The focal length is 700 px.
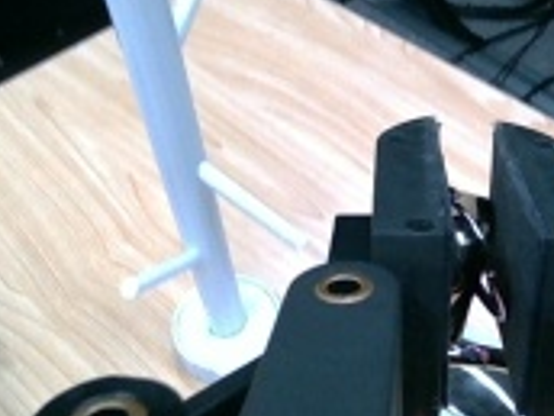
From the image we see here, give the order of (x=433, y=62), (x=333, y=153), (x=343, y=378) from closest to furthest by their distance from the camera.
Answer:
(x=343, y=378), (x=333, y=153), (x=433, y=62)

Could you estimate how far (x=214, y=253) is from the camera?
0.335 metres

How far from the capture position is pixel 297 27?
57.3 cm

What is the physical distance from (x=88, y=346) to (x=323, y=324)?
1.193ft

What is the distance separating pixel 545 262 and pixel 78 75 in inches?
20.94

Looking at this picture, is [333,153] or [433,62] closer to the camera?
[333,153]

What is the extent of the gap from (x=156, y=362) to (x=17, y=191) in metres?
0.168

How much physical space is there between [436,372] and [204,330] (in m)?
0.316

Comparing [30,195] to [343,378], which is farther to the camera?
[30,195]

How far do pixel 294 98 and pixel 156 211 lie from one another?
0.132m

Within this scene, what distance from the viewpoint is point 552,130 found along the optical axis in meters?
0.467

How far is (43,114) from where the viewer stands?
0.540 m

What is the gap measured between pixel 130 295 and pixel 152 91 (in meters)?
0.083

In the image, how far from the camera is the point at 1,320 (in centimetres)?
43.0

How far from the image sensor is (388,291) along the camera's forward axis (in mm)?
73

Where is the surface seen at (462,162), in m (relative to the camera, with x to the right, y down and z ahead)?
(0.125, -0.030, 0.459)

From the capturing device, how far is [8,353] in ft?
1.365

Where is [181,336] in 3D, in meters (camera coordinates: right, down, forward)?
(-0.047, 0.067, 0.390)

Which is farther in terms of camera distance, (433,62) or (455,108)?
(433,62)

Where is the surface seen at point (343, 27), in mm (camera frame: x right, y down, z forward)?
(55, -148, 567)

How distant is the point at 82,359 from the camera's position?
0.407 meters

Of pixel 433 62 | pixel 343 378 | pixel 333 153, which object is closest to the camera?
pixel 343 378

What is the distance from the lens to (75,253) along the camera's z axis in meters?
0.454
